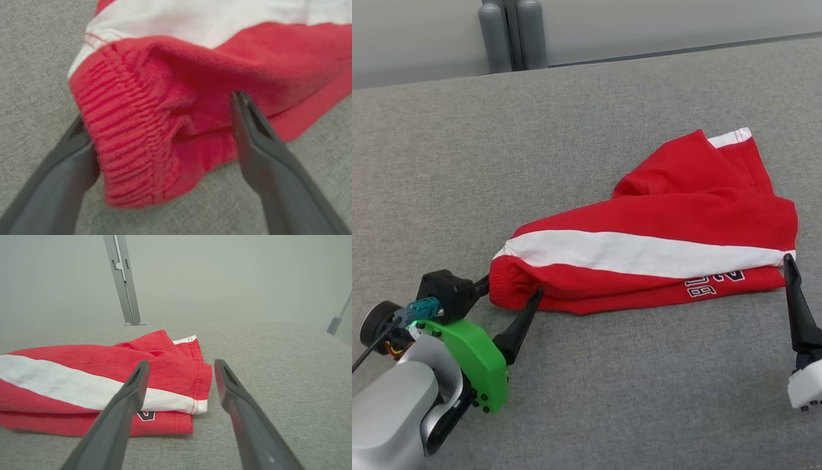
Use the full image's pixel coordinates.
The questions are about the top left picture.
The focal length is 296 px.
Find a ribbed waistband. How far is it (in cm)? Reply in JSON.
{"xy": [127, 143], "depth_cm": 8.7}
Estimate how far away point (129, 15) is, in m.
0.102
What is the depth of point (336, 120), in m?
0.159
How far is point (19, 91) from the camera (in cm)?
14.5
